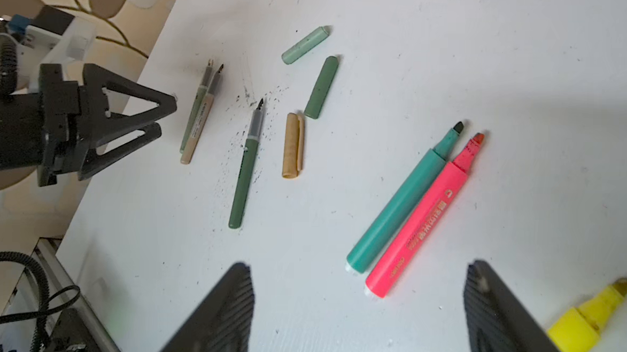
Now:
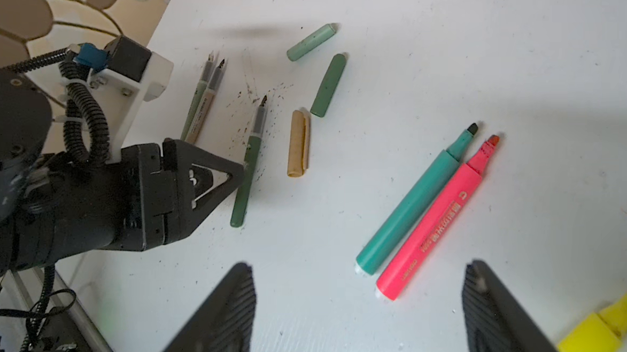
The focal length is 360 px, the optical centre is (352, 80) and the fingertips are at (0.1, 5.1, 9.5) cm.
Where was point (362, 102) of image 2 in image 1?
[354, 103]
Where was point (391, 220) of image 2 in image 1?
[379, 219]
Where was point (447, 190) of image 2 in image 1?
[433, 189]
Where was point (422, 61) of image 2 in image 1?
[410, 61]
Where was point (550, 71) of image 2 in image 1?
[534, 68]
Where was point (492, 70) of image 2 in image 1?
[477, 68]
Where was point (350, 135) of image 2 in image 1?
[343, 136]
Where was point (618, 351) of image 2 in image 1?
[597, 345]
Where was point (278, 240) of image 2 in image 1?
[274, 240]
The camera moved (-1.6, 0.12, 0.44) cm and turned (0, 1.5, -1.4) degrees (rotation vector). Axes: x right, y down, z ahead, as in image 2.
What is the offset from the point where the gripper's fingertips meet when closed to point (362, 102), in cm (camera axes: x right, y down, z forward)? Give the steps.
In image 1: (354, 103)
Lens distortion: small
With the camera's turn undone = (354, 103) rotated by (0, -1.5, 1.4) degrees = (344, 103)
Parallax in x = 344 − 362 = -18 px
Pixels from centre = 344 − 352 = -8 px
Depth = (focal length × move right − pixels from centre × move ahead) / parallax = (360 × (-1.6) − (-8) × 0.44) / (-18) = (-576 − (-3.52)) / (-18) = -572.48 / (-18) = 31.8 cm
Right of the camera = (x − centre x) × depth / focal length = (362 − 352) × 31.8 / 360 = 0.9 cm
Down from the camera = (y − centre y) × depth / focal length = (102 − 80) × 31.8 / 360 = 1.9 cm
Offset = (right, down, depth) − fingertips = (0.9, 1.9, 31.8) − (0.1, 5.1, 9.5) = (0.8, -3.2, 22.3) cm
Would closing now pinch that exact spot? no
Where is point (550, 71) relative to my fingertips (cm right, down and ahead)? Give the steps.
In image 1: (534, 68)
Lens distortion: small
With the camera's turn undone = (534, 68) rotated by (0, -1.5, 1.4) degrees = (523, 72)
Parallax in x = 523 − 550 = -27 px
Pixels from centre = 523 − 352 = 171 px
Depth = (focal length × move right − pixels from centre × move ahead) / parallax = (360 × (-1.6) − 171 × 0.44) / (-27) = (-576 − 75.24) / (-27) = -651.24 / (-27) = 24.1 cm
Right of the camera = (x − centre x) × depth / focal length = (550 − 352) × 24.1 / 360 = 13.3 cm
Down from the camera = (y − centre y) × depth / focal length = (71 − 80) × 24.1 / 360 = -0.6 cm
Offset = (right, down, depth) − fingertips = (13.3, -0.6, 24.1) − (0.1, 5.1, 9.5) = (13.2, -5.7, 14.6) cm
Would closing now pinch that exact spot? no
